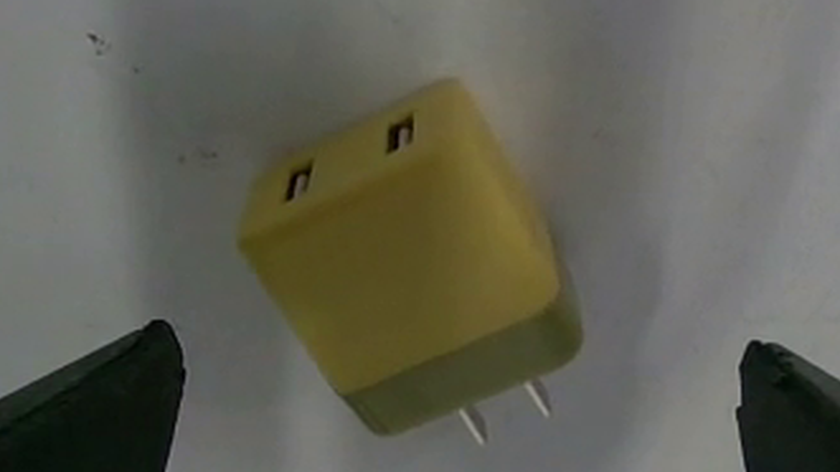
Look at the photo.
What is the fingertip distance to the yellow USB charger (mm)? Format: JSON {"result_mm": 21}
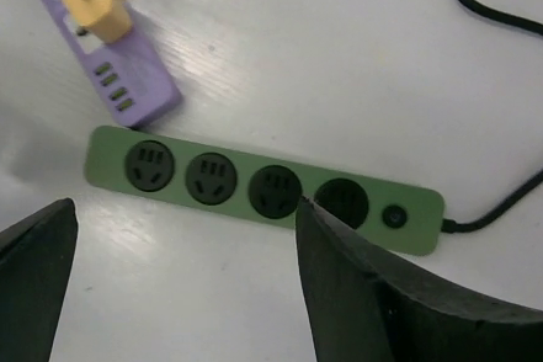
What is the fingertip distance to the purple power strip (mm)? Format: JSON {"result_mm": 216}
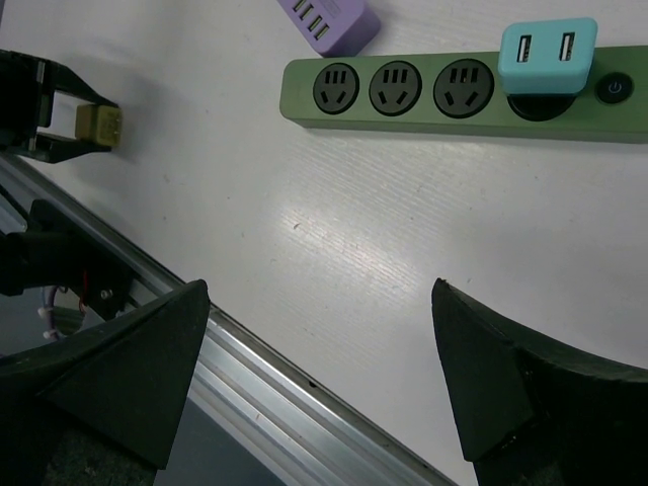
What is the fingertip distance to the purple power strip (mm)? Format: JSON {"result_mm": 218}
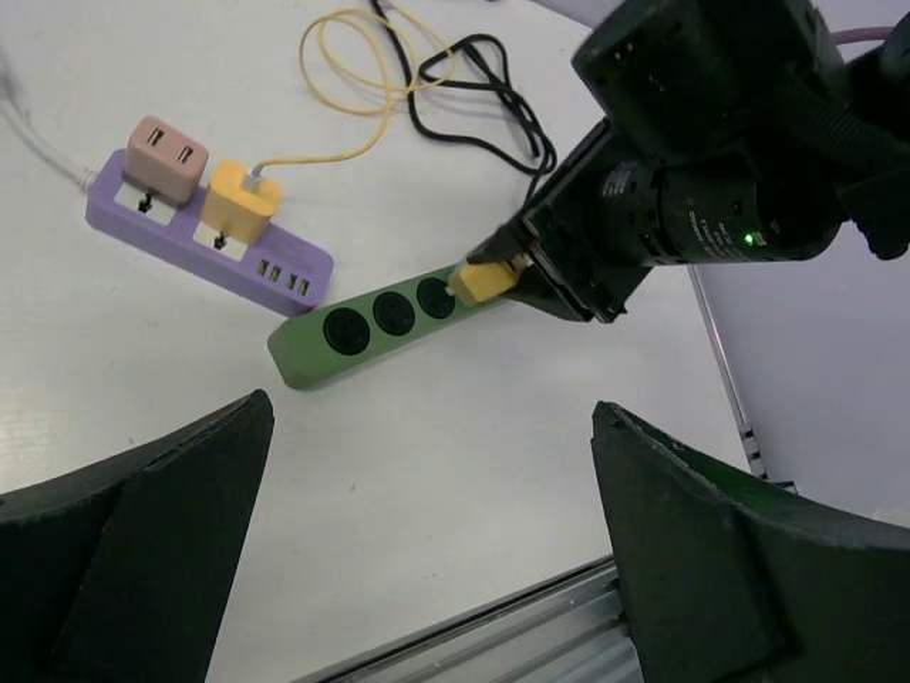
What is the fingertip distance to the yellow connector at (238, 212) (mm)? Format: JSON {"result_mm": 265}
